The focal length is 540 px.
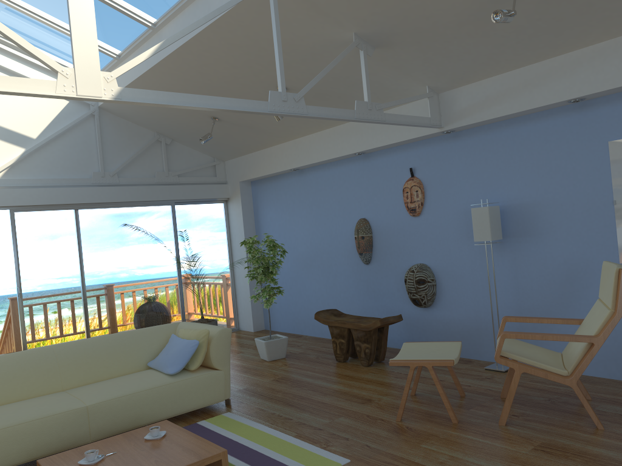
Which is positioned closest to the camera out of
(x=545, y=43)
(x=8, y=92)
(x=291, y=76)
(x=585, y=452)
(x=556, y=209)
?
(x=8, y=92)

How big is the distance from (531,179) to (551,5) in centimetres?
147

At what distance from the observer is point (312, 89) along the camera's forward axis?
5431mm

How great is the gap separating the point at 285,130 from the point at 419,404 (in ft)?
12.2

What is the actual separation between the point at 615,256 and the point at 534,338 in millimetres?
1277

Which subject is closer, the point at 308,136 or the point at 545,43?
the point at 545,43

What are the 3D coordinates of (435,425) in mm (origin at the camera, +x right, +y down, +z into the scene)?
(840, 1294, 3626)

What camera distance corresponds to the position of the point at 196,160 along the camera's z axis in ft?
25.8

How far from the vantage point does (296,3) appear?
417 cm

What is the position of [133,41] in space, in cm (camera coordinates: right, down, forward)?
(-192, -207, 583)

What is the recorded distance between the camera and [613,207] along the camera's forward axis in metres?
4.13

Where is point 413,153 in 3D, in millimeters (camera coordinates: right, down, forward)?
(1066, -827, 5577)

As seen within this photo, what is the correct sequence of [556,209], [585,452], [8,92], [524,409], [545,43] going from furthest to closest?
[556,209] > [545,43] > [524,409] > [585,452] > [8,92]

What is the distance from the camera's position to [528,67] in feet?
14.3

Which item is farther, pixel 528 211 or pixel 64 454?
pixel 528 211

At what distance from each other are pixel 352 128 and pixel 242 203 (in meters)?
2.49

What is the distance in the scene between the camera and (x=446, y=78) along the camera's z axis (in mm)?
4770

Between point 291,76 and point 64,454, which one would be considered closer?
point 64,454

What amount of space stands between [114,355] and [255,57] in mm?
2945

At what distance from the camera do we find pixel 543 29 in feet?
12.8

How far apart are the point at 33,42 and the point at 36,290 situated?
2912 mm

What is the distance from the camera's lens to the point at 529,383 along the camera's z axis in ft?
14.2

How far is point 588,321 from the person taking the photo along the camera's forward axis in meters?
3.67
